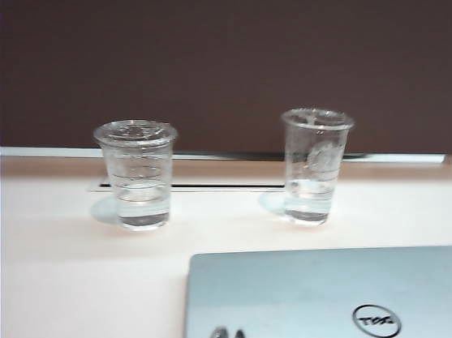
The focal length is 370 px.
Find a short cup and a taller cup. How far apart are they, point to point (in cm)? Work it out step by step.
Short cup: at (136, 173), depth: about 43.9 cm
Taller cup: at (316, 164), depth: about 47.1 cm
Gap in the image plane: about 21.8 cm
Depth gap = 47.1 - 43.9 = 3.2 cm
Total distance = sqrt(gap in the image plane^2 + depth gap^2) = sqrt(21.8^2 + 3.2^2) = 22.0 cm
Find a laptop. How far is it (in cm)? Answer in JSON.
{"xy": [341, 311], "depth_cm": 33.0}
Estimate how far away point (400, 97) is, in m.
0.71
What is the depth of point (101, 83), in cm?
63.8
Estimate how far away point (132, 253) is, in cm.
42.9
